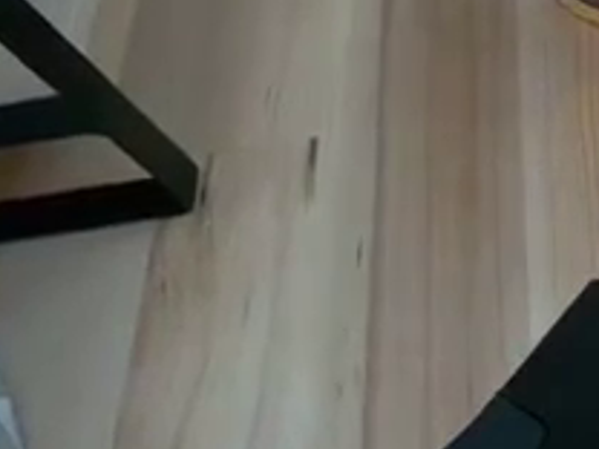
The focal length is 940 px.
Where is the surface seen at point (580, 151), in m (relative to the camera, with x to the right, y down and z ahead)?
(0.060, -0.016, 0.194)

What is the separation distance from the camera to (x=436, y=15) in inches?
9.07

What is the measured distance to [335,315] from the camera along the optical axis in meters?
0.201

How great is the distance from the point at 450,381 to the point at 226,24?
12.3 centimetres

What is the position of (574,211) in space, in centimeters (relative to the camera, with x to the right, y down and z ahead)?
(5.7, -0.2, 18.8)

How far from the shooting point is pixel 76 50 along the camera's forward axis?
19.4 centimetres

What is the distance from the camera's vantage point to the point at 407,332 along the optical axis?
0.630ft

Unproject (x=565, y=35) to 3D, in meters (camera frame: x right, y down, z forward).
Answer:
(0.062, -0.044, 0.211)

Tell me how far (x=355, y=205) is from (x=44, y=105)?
0.216 ft

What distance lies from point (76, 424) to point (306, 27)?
108 mm

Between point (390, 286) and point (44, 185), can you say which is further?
point (44, 185)

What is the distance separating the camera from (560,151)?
0.645ft

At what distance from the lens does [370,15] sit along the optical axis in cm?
23.9

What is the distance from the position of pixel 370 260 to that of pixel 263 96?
0.059 metres

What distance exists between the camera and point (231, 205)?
22.7 cm

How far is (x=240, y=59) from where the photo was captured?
0.250 m

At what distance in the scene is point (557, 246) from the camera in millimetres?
186

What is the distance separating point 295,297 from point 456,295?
3.6 cm

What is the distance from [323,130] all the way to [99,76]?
53mm
